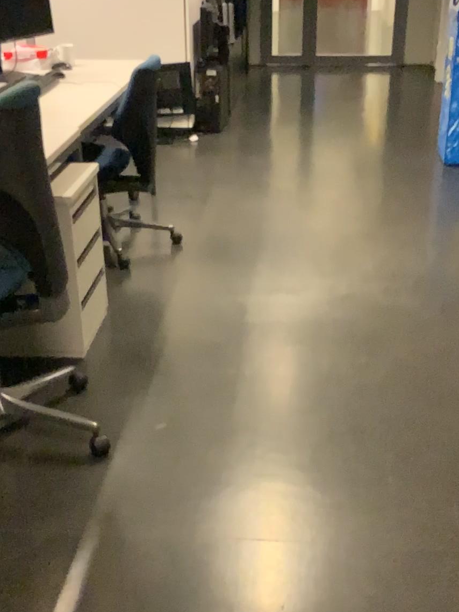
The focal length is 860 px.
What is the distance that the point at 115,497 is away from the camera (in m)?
2.39

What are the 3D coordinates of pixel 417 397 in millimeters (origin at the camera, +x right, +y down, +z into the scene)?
(628, 304, 2866)

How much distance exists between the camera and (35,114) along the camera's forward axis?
2249 mm

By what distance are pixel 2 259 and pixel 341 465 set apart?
1121 millimetres

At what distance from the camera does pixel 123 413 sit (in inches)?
110

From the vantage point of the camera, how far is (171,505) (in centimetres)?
235

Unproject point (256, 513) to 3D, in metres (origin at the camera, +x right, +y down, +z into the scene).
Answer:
(0.07, 0.56, 2.31)

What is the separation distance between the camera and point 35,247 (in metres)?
2.34

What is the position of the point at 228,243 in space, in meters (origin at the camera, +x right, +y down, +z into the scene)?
(0.00, -0.30, 4.24)

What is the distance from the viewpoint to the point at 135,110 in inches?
157

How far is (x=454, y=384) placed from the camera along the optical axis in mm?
2942

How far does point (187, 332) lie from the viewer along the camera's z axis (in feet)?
10.9

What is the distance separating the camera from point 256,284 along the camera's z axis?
12.4 feet

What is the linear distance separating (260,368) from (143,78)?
5.35ft

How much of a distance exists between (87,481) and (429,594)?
100cm
